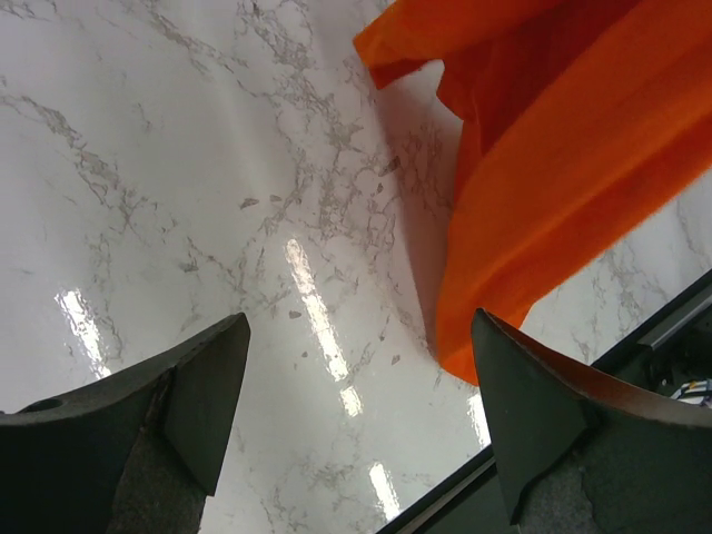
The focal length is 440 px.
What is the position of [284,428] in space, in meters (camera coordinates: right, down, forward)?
(-0.061, 0.126, 0.342)

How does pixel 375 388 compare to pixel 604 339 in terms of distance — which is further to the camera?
pixel 604 339

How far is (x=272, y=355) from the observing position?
1.096 ft

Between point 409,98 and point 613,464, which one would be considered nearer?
point 613,464

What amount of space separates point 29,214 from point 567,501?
12.09 inches

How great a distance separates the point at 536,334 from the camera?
47.2 centimetres

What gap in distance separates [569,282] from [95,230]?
1.513 feet

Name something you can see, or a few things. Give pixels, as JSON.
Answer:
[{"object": "orange shirt", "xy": [556, 156]}]

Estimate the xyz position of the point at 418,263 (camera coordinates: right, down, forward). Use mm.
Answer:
(51, -5, 395)

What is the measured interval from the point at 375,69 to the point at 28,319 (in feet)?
0.963

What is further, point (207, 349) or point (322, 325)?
point (322, 325)

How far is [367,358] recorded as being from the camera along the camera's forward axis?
0.375 m

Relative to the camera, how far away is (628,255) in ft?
1.790

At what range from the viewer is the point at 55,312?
0.877ft

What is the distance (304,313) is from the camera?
34.5 cm

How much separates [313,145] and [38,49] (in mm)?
179

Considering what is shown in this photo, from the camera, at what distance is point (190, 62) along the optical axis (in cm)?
29.7

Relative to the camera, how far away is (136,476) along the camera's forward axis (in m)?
0.077
